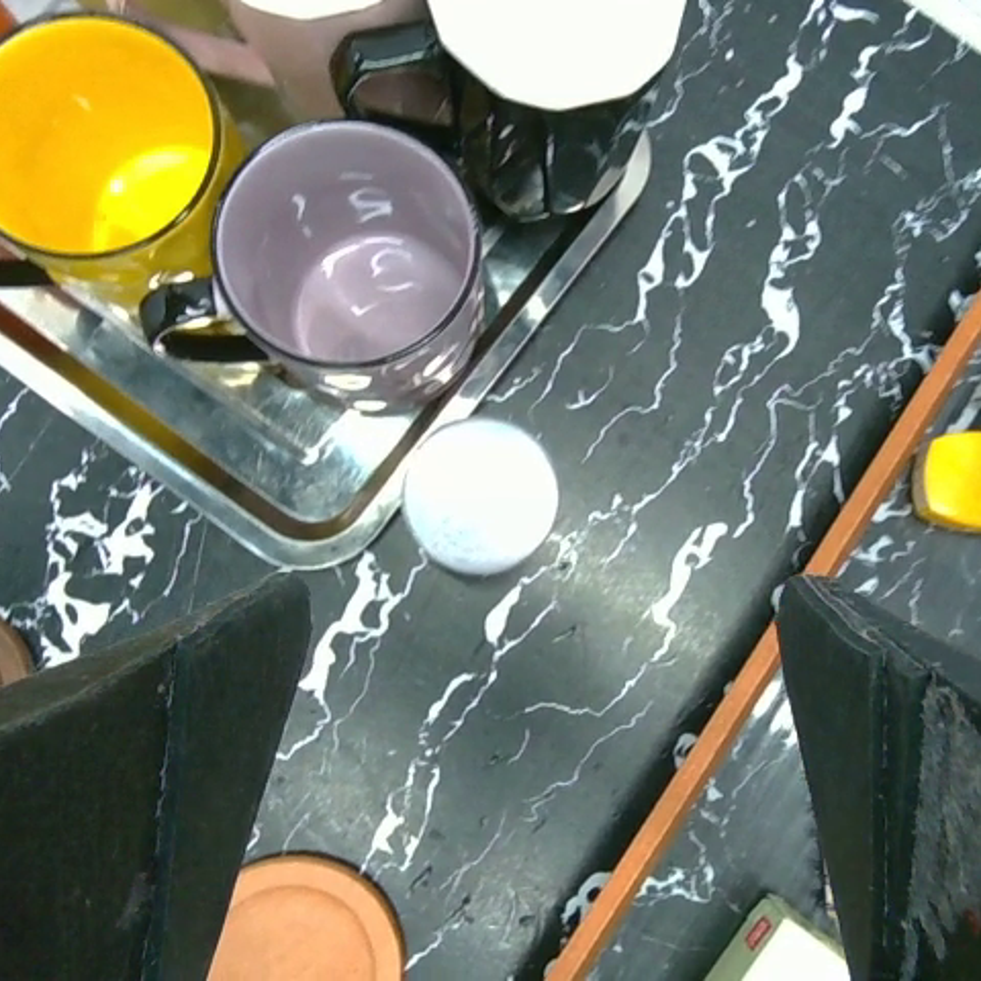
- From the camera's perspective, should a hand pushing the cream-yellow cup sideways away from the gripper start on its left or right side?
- Right.
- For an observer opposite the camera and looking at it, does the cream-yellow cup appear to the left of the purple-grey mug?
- No.
